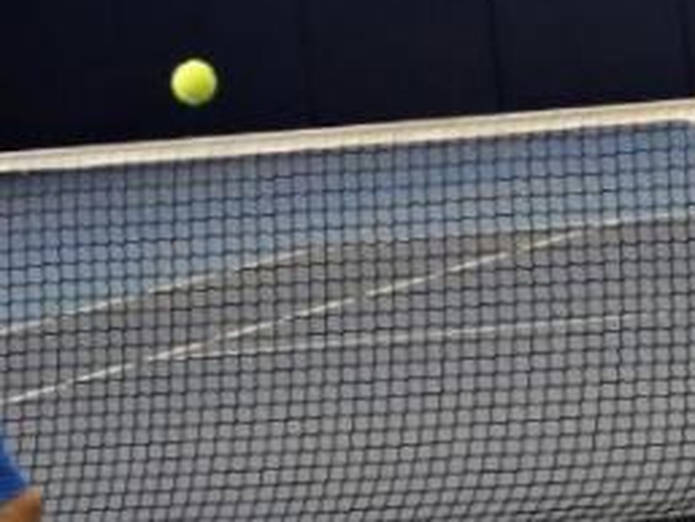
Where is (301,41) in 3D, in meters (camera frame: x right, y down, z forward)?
(-0.25, -1.19, 33.20)

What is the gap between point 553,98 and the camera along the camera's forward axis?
32.7m

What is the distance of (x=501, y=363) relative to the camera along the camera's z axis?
720 inches

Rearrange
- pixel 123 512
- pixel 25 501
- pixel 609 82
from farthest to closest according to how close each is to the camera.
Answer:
pixel 609 82 → pixel 123 512 → pixel 25 501

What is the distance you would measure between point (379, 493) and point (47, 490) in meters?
1.37

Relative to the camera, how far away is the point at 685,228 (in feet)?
74.9

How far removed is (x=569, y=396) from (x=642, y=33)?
15.5 m

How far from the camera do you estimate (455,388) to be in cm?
1771

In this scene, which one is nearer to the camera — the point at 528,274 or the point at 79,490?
the point at 79,490

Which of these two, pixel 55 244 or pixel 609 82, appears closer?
pixel 55 244

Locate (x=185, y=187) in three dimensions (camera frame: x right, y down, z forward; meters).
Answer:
(-0.82, -0.37, 30.87)

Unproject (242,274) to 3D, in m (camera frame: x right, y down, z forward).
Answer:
(-0.40, 0.05, 23.13)

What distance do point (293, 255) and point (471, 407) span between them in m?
6.27

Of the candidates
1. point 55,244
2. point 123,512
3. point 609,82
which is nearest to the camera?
point 123,512

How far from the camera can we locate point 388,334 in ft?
64.9

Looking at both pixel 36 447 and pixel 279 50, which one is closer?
pixel 36 447

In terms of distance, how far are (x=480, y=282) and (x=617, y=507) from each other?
724cm

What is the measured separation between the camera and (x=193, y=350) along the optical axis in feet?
65.9

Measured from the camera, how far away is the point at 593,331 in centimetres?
1904

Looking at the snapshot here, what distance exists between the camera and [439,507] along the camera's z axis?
1481cm

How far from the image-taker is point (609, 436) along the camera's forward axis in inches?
624

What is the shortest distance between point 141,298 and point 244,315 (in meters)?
1.57

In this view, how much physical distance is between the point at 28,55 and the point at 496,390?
16.8 metres
